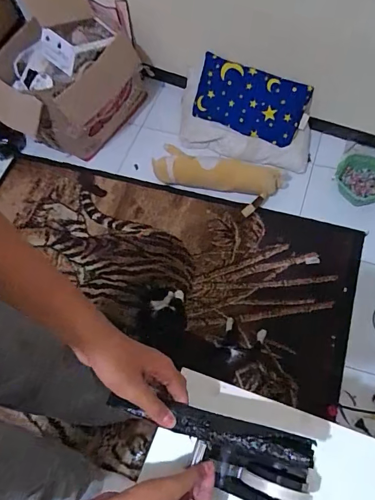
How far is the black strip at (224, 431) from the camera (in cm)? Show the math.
Edges: (108, 400), (313, 456)
True span: about 24.3 cm
Span in pixels = sqrt((313 - 108)^2 + (456 - 400)^2) = 213 px
Focal length: about 380 px
Depth = focal length * true span / span in pixels = 380 * 24.3 / 213 = 43.4 cm
